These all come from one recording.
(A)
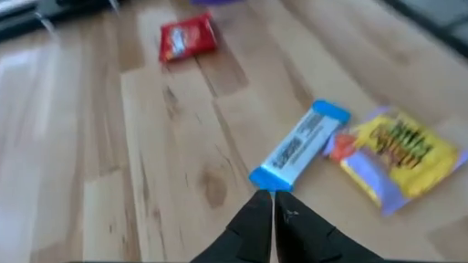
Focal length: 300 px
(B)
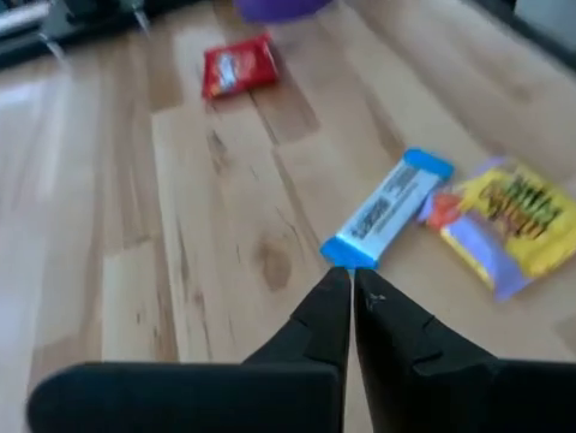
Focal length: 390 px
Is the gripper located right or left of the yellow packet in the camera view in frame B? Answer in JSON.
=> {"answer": "left"}
